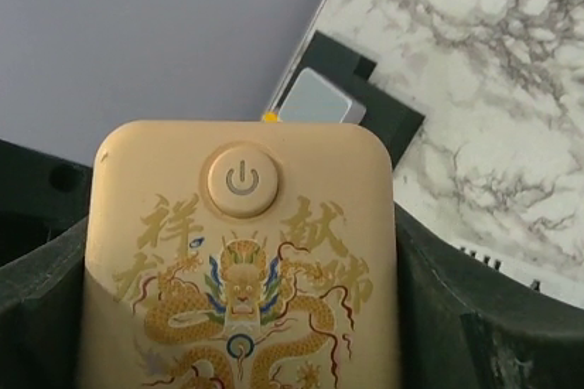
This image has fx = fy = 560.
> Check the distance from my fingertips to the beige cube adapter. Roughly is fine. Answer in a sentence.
Right now, the beige cube adapter is 58 mm from the gripper tips.
